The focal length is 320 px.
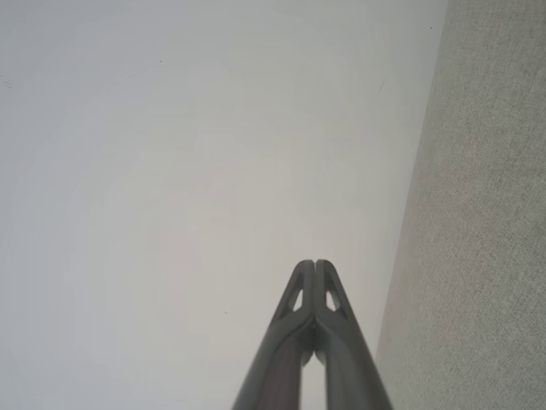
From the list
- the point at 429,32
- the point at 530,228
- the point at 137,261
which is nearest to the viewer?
the point at 530,228

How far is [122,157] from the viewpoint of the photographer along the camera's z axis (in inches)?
20.76

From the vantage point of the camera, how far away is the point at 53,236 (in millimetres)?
587

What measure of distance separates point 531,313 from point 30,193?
26.15 inches

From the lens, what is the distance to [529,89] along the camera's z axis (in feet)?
0.53

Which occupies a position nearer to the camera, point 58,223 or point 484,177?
point 484,177

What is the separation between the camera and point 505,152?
180 millimetres

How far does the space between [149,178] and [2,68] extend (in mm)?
237

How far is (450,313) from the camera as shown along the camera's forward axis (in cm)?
24.3

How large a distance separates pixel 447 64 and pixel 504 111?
118mm

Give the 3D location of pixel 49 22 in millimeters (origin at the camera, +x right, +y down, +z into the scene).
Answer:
(-292, -240, 453)

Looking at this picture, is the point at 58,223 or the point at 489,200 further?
the point at 58,223

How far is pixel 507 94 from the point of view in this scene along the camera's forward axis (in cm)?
18.0

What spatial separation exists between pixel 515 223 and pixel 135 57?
0.49 meters

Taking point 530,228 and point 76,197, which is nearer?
point 530,228

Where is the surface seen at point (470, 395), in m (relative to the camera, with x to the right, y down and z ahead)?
(0.141, 0.137, 0.209)

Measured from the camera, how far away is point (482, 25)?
0.22m

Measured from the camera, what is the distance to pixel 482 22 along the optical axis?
214 mm

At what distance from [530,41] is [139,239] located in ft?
1.92

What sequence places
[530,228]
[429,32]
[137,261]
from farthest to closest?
[137,261] → [429,32] → [530,228]

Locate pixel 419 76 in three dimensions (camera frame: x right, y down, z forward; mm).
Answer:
(226, -198, 476)

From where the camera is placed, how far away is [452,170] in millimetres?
253

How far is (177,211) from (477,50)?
48.0 centimetres
